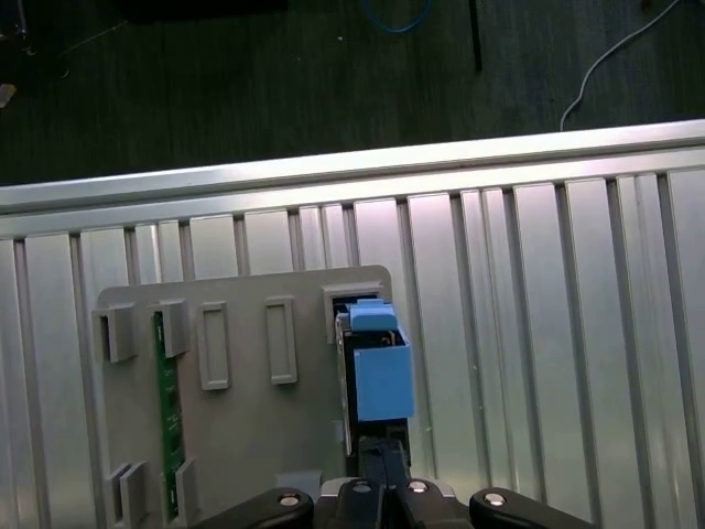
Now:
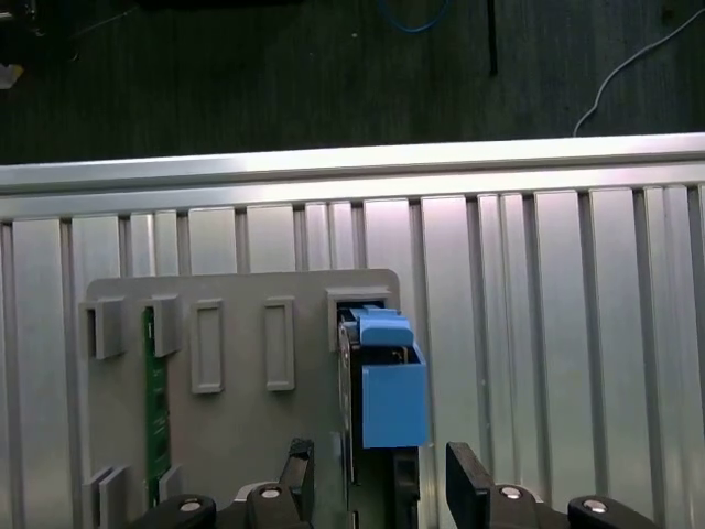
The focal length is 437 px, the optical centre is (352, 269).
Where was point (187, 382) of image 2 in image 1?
[197, 380]
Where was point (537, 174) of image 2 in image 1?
[515, 169]
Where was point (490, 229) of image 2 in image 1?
[474, 224]
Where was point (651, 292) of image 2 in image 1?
[628, 275]
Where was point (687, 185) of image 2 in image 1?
[657, 173]
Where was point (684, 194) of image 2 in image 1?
[654, 181]
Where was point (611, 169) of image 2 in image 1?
[585, 161]
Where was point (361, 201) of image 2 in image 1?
[352, 202]
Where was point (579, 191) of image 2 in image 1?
[556, 183]
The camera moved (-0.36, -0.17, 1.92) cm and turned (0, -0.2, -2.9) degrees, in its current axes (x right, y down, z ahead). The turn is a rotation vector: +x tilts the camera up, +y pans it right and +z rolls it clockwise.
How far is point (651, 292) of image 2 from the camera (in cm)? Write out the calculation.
Match in image 1: (628, 275)
Lens distortion: small
Corrected for the turn = (628, 275) rotated by (0, 0.2, 2.9) degrees = (629, 289)
Disparity in x = 629 − 651 = -22 px
Pixels from centre = 629 − 352 = 277 px
Depth = (focal length × move right − pixels from centre × move ahead) ÷ disparity = (437 × (-0.36) − 277 × 1.92) ÷ (-22) = (-157.32 − 531.84) ÷ (-22) = -689.16 ÷ (-22) = 31.3 cm
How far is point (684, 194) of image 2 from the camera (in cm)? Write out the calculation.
Match in image 1: (654, 181)
Lens distortion: small
Corrected for the turn = (654, 181) rotated by (0, 0.2, 2.9) degrees = (660, 196)
Disparity in x = 660 − 684 = -24 px
Pixels from centre = 660 − 352 = 308 px
Depth = (focal length × move right − pixels from centre × move ahead) ÷ disparity = (437 × (-0.36) − 308 × 1.92) ÷ (-24) = (-157.32 − 591.36) ÷ (-24) = -748.68 ÷ (-24) = 31.2 cm
